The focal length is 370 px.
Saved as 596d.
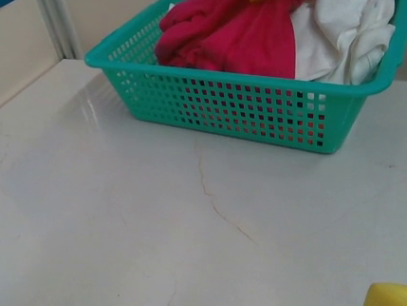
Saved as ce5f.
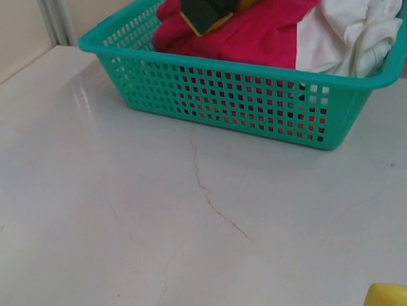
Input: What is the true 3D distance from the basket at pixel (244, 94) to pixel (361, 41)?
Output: About 4.7 inches apart.
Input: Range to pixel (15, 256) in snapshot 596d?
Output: Pixel (15, 256) in snapshot 596d sits about 14.3 inches away.
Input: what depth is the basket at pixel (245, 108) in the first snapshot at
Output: 16.5 inches or so.
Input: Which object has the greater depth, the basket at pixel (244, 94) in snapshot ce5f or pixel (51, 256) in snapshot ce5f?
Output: The basket at pixel (244, 94) in snapshot ce5f is further away.
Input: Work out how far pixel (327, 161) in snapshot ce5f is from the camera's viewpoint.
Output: I'd say 16.0 inches.
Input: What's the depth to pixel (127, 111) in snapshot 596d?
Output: About 21.8 inches.
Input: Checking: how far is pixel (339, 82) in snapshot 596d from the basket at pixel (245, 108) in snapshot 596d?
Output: That's roughly 3.8 inches.
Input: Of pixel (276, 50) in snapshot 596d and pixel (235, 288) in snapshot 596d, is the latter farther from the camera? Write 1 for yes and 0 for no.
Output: 0
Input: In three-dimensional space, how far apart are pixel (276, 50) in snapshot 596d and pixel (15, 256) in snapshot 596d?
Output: About 13.4 inches apart.
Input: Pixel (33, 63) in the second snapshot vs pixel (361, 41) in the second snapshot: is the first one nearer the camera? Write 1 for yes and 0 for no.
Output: 0
